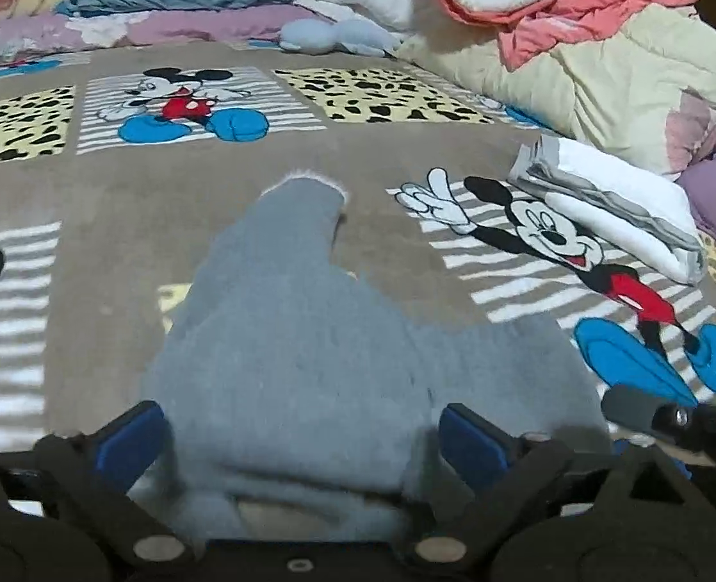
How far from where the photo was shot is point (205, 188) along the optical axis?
1.365ft

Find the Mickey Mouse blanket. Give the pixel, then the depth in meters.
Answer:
(106, 193), 0.388 meters

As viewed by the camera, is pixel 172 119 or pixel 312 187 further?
pixel 172 119

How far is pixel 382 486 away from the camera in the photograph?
0.17 meters

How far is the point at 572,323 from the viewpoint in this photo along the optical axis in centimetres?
35.3

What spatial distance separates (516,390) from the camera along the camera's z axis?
235 mm

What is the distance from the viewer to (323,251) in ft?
1.08

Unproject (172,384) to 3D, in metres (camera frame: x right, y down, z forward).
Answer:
(-0.068, 0.034, 0.164)

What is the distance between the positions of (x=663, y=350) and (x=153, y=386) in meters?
0.38

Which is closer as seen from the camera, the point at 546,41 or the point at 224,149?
the point at 224,149

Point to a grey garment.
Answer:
(298,334)

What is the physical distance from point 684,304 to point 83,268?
21.41 inches

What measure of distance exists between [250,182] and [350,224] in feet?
0.36

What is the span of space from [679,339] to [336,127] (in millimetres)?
454

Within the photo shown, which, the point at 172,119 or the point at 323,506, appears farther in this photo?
the point at 172,119

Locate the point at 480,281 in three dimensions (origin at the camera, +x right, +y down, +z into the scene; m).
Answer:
(0.097, -0.007, 0.370)

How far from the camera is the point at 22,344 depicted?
24.4 centimetres

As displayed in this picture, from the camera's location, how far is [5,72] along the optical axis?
2.307ft

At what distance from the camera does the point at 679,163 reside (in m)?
0.61
